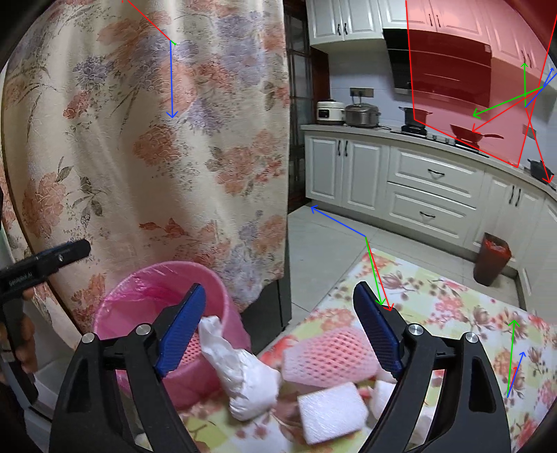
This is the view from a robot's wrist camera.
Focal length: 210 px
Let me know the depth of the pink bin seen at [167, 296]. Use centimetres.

about 38.0 centimeters

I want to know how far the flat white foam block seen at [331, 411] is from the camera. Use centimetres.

about 15.8 centimeters

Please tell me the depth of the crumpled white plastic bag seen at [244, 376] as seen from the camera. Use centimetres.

about 19.3 centimeters

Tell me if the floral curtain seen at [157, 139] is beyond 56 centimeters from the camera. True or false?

false

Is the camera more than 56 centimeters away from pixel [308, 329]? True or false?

false

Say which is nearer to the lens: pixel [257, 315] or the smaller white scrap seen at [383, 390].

the smaller white scrap seen at [383, 390]

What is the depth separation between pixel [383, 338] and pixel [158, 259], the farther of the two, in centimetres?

about 31.5 centimeters

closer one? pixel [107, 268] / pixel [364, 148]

pixel [107, 268]

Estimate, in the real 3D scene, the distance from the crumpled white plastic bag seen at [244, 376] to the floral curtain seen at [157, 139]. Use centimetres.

about 35.7 centimeters

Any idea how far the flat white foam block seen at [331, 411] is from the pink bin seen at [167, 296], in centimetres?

about 36.2 centimeters

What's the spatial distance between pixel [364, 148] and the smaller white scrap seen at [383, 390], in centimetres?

about 160.9 centimeters

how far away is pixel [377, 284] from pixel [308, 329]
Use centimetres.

about 16.8 centimeters

